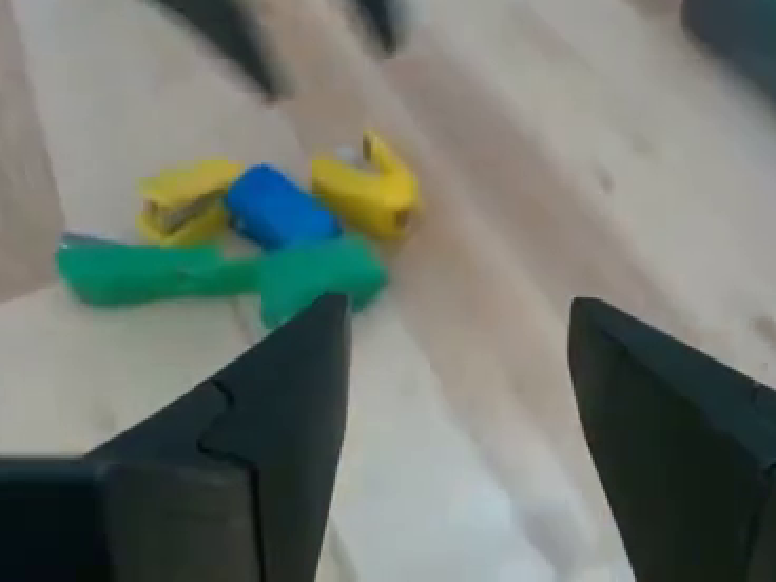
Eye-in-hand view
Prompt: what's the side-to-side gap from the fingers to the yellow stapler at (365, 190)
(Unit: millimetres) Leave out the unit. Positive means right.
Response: -22

